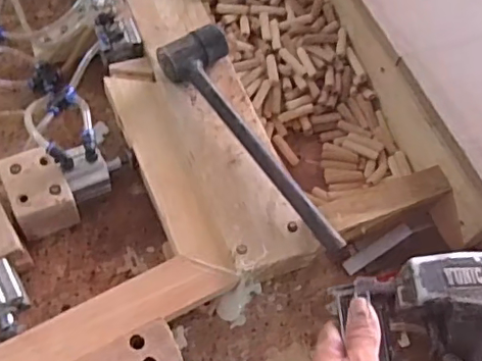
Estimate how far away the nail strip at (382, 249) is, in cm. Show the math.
Opposite edges: (345, 270), (409, 227)
Real size ≈ 9.8 cm
Apparent size = √((409 − 345)² + (270 − 227)²) = 77 px
Focal length ≈ 580 px
Depth = focal length × real size ÷ apparent size = 580 × 9.8 ÷ 77 = 73.8 cm
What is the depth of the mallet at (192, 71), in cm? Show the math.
Opposite edges: (199, 27), (334, 257)
Real size ≈ 31.7 cm
Apparent size = √((334 − 199)² + (257 − 27)²) = 267 px
Depth = focal length × real size ÷ apparent size = 580 × 31.7 ÷ 267 = 68.9 cm
